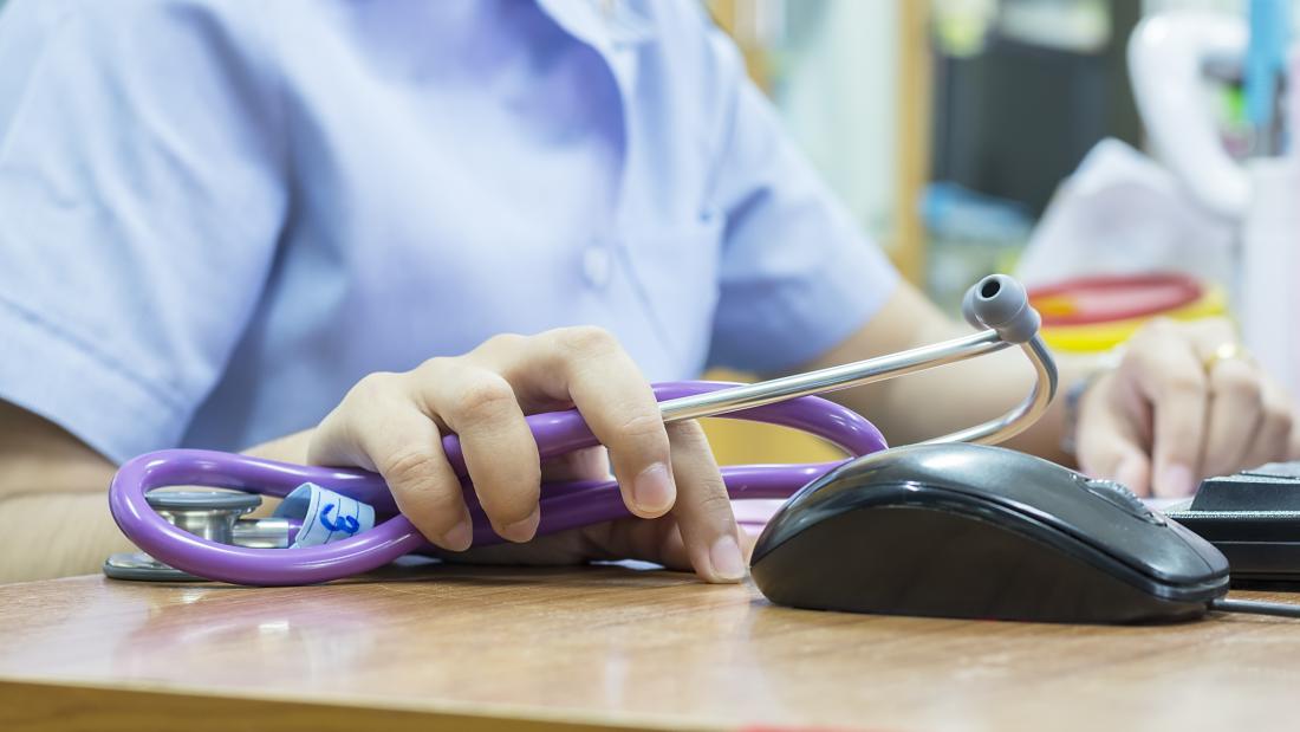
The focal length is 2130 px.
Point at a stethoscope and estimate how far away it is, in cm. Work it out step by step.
Position in the image: (585, 501)
Opposite edges: (104, 567), (1047, 360)
Size in pixels = √((1047 - 104)² + (567 - 360)²) = 965 px
Physical size ≈ 26.3 cm
Distance from the camera = focal length · physical size / size in pixels = 2130 · 26.3 / 965 = 58.1 cm
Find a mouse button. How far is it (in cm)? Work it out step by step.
Position in the image: (1116, 535)
Opposite edges: (999, 500), (1211, 574)
Size in pixels = √((1211 - 999)² + (574 - 500)²) = 225 px
Physical size ≈ 5.4 cm
Distance from the camera = focal length · physical size / size in pixels = 2130 · 5.4 / 225 = 51.1 cm
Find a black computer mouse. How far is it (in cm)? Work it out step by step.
Position in the image: (982, 541)
Opposite edges: (767, 530), (1223, 561)
Size in pixels = √((1223 - 767)² + (561 - 530)²) = 457 px
Physical size ≈ 11.1 cm
Distance from the camera = focal length · physical size / size in pixels = 2130 · 11.1 / 457 = 51.7 cm
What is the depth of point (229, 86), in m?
0.757
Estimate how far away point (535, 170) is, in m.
0.824
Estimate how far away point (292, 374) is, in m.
0.781
